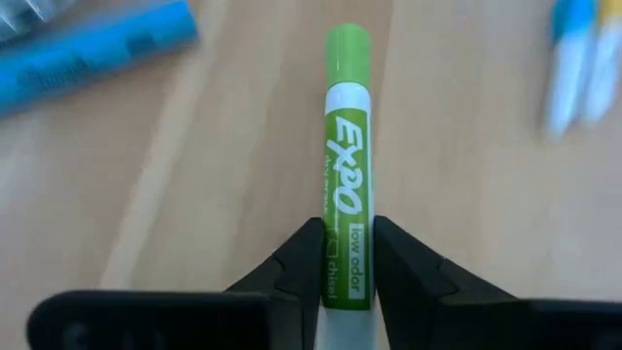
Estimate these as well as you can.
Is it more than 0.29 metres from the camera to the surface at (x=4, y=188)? no
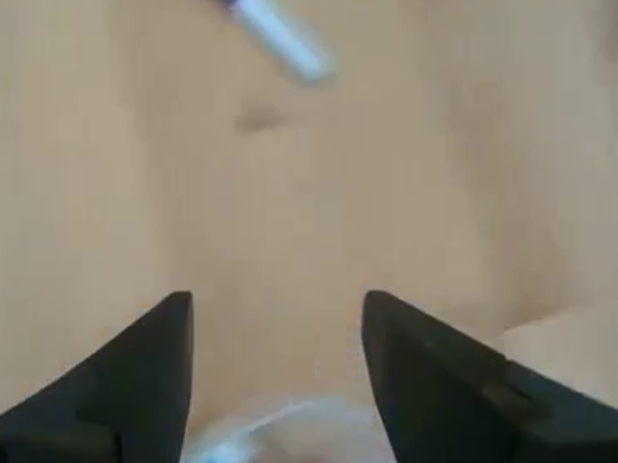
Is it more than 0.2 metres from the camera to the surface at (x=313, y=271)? yes
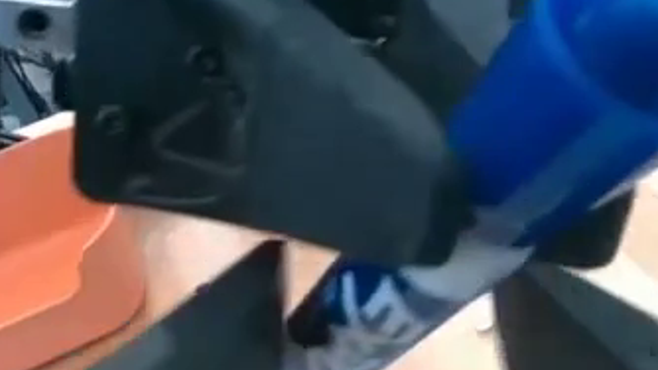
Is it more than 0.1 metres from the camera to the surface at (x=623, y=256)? yes
